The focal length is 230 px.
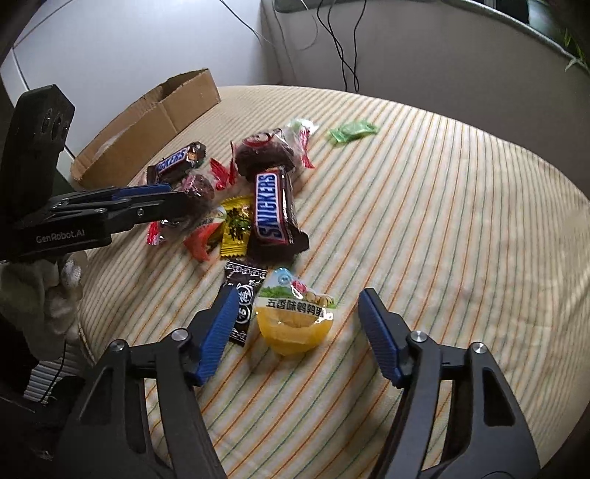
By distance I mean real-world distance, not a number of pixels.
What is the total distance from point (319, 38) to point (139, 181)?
1.862ft

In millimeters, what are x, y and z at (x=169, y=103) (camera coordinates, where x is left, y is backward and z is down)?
(173, -238, -176)

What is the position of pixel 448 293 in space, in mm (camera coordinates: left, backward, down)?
(-91, -110, 36)

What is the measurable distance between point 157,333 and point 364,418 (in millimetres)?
142

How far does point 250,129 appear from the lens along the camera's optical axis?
240 mm

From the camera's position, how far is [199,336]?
0.241ft

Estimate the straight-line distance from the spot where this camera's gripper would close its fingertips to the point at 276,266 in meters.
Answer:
0.024

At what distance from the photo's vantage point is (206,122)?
0.280m

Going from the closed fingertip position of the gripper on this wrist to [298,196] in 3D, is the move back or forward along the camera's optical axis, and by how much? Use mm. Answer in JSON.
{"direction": "forward", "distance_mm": 42}

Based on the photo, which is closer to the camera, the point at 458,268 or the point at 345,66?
the point at 458,268

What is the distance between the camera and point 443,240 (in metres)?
0.129

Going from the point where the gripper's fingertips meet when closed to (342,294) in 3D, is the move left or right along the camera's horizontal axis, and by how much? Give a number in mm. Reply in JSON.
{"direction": "right", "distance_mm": 26}

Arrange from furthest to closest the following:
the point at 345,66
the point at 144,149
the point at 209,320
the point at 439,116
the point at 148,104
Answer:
the point at 345,66 > the point at 148,104 > the point at 144,149 > the point at 439,116 > the point at 209,320

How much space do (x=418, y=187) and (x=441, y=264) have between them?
0.065 meters

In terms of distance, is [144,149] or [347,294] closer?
[347,294]

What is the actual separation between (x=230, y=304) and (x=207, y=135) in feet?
0.771

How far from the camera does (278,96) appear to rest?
276 mm

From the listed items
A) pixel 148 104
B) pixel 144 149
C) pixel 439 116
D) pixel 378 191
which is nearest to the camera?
pixel 378 191

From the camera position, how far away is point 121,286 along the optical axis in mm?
153

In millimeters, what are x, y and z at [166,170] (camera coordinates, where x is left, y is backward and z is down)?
(136, -204, -65)

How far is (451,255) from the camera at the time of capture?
122 mm

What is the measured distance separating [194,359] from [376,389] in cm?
8.8

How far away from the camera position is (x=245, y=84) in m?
0.536

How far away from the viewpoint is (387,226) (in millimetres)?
143

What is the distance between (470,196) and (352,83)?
1.746 ft

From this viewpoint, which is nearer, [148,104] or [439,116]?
[439,116]

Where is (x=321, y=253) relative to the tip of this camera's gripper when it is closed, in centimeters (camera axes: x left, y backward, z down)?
(-1.5, -1.4, -2.3)
